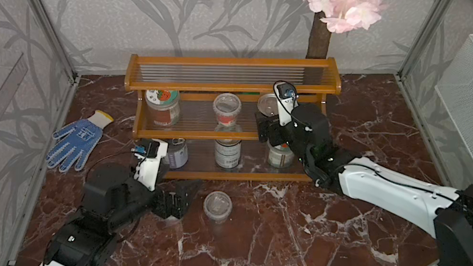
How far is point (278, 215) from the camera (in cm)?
91.1
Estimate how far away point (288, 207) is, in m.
0.923
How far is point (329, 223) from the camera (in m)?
0.895
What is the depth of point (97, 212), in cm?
55.0
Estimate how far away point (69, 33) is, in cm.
113.8
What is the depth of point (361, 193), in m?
0.596
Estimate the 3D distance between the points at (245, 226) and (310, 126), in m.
0.381
